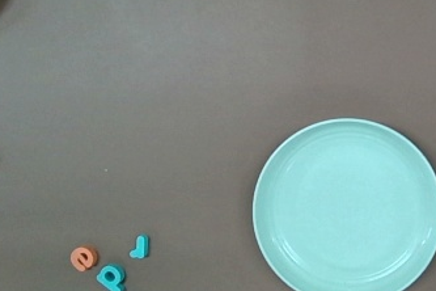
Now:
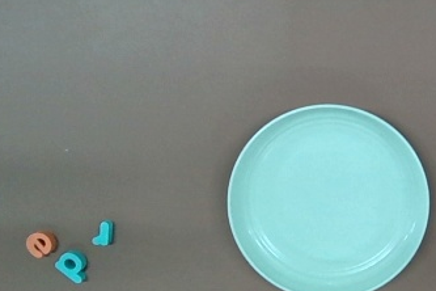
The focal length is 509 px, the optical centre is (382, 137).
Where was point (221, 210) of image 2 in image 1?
[248, 222]
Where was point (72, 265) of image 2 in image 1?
[112, 277]
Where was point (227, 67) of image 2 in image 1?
[249, 88]
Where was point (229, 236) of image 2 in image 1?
[256, 247]
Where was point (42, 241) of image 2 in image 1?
[85, 255]
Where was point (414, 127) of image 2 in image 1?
[427, 138]
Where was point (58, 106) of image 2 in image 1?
[98, 130]
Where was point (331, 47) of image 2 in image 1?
[346, 65]
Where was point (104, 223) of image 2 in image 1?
[140, 237]
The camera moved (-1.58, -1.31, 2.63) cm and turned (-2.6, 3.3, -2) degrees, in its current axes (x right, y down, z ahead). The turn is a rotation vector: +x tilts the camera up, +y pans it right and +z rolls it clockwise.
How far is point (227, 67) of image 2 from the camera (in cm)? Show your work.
Match in image 1: (249, 88)
Lens distortion: small
With the camera's turn undone = (249, 88) rotated by (2.6, -3.3, 2) degrees = (219, 58)
Shift in y = 58 - 67 = -9 px, too small to triangulate
Depth by eye ≈ 50.5 cm
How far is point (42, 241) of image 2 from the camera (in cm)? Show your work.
Match in image 1: (85, 255)
Lens distortion: too large to triangulate
Depth by eye ≈ 51.9 cm
